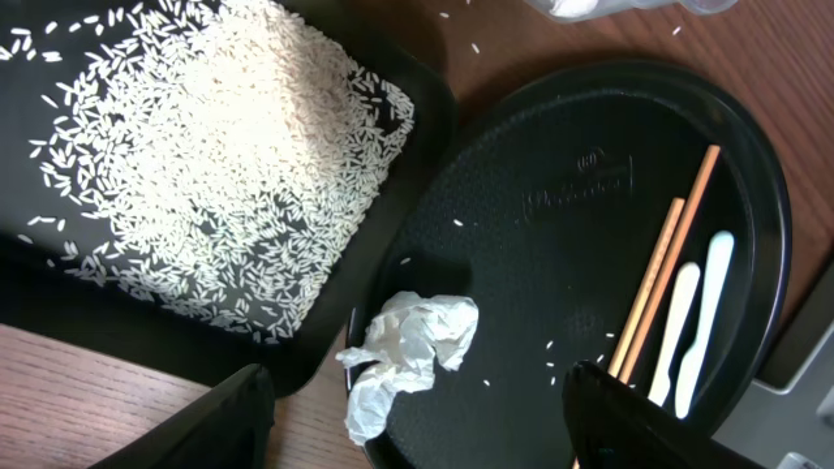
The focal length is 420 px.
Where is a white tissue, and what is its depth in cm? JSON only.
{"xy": [424, 327], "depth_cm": 24.2}
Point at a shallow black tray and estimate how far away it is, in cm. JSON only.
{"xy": [87, 317], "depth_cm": 20.1}
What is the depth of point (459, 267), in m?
0.273
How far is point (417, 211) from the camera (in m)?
0.253
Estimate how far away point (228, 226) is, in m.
0.226
